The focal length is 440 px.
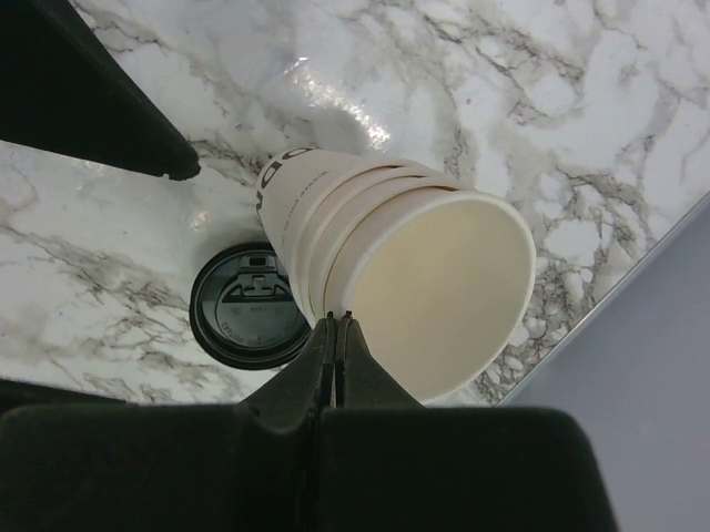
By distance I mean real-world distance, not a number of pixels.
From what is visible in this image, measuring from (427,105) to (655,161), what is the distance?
0.203m

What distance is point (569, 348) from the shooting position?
1.483 feet

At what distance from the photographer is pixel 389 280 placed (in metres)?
0.198

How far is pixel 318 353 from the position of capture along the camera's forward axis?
0.108 meters

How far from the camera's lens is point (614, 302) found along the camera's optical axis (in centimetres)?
42.4

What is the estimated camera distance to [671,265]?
1.361 feet

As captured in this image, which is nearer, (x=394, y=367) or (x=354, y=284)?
(x=354, y=284)

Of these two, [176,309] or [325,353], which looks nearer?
[325,353]

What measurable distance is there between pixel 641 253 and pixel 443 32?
0.267 metres

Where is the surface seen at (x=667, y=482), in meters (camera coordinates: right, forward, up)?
(0.242, 0.337, -0.168)

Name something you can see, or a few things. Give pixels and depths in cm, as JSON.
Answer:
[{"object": "black lid", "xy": [246, 306], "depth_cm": 31.2}]

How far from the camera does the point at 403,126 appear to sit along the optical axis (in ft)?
0.991

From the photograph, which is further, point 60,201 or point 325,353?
point 60,201

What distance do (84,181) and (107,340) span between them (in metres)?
0.122

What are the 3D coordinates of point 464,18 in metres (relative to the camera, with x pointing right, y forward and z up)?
(0.069, 0.280, 0.162)

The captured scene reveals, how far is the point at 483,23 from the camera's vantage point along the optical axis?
284 mm

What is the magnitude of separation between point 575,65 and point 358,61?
15.7 cm

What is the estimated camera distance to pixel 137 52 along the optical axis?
10.02 inches
